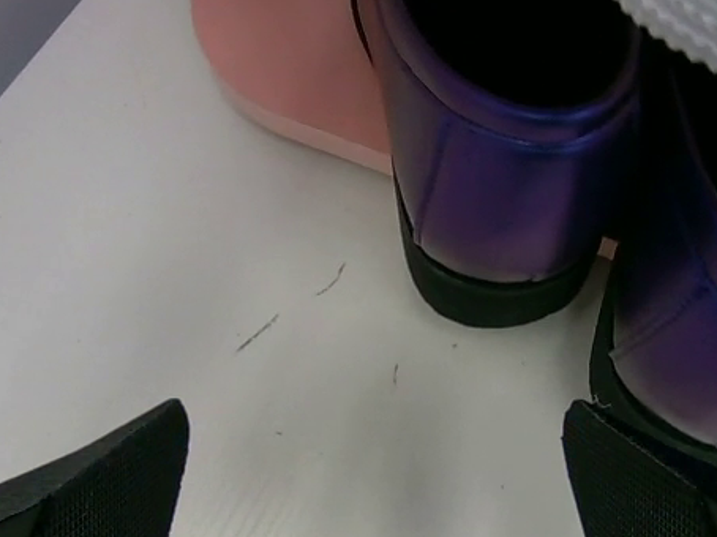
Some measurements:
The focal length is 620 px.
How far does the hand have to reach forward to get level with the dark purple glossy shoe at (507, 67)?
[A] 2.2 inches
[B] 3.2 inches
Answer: [B] 3.2 inches
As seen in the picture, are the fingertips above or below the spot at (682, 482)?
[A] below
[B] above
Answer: [B] above
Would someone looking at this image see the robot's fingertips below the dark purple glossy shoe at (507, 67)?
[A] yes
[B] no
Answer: [A] yes
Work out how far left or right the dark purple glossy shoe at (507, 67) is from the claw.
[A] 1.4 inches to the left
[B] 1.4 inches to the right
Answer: [B] 1.4 inches to the right
